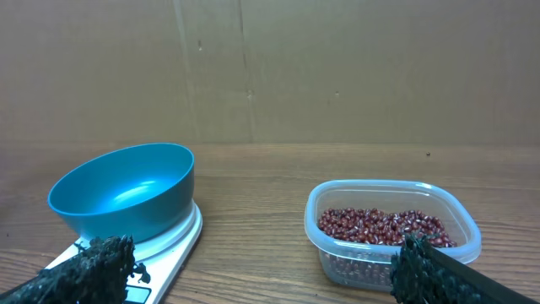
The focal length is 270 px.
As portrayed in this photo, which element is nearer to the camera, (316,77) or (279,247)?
(279,247)

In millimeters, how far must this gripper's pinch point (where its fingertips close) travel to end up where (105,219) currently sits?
244

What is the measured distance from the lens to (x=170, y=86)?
0.641 m

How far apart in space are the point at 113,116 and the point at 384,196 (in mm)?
673

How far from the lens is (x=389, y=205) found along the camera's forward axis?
33.4 cm

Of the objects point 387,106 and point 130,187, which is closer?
point 130,187

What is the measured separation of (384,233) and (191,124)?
1.688 ft

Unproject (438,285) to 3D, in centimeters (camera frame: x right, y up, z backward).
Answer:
(4.7, -3.7, -7.5)

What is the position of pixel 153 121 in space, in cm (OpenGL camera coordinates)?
(-28.6, 7.5, -68.6)

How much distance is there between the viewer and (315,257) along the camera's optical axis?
32.7cm

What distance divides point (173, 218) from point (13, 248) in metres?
0.258

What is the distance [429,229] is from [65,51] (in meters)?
0.822

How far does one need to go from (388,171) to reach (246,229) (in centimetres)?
27.9

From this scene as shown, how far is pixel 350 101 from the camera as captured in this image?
57.6 centimetres

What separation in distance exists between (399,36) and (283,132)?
0.980ft

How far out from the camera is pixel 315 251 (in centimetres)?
33.6

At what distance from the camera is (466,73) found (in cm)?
51.4

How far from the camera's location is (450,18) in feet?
1.583

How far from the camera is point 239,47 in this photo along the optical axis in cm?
57.6

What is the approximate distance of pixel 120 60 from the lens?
637mm

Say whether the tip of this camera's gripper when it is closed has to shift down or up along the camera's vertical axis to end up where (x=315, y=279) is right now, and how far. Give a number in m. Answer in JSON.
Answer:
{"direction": "down", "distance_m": 0.107}

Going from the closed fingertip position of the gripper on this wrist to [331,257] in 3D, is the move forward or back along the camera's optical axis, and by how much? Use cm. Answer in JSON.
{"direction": "forward", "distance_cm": 17.0}

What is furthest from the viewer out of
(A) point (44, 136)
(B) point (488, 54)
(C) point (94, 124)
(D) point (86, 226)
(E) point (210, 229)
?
(A) point (44, 136)

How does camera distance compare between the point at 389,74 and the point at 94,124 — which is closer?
the point at 389,74

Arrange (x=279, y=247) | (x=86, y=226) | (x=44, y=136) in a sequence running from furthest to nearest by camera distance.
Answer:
(x=44, y=136)
(x=279, y=247)
(x=86, y=226)

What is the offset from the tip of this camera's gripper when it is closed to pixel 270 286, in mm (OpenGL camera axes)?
(3, -112, -201)

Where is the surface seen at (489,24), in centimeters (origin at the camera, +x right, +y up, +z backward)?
(39.0, 22.2, -47.5)
